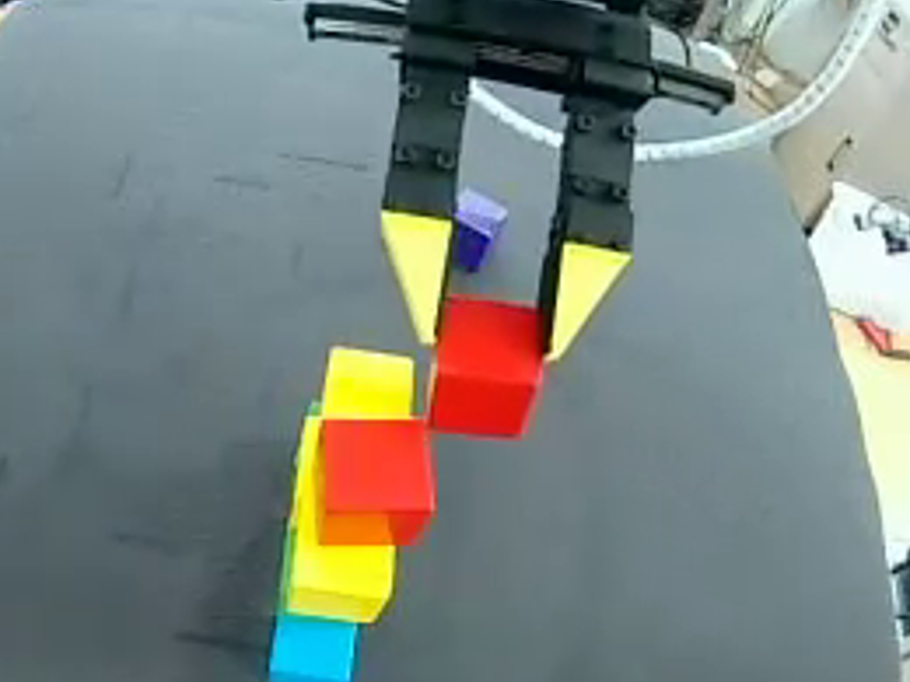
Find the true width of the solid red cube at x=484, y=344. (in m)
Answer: about 0.031 metres
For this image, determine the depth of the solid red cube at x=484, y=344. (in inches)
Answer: about 8.4 inches
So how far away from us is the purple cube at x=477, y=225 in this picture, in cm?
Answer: about 39.3 centimetres
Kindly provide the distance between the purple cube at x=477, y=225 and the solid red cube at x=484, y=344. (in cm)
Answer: about 20.6 centimetres
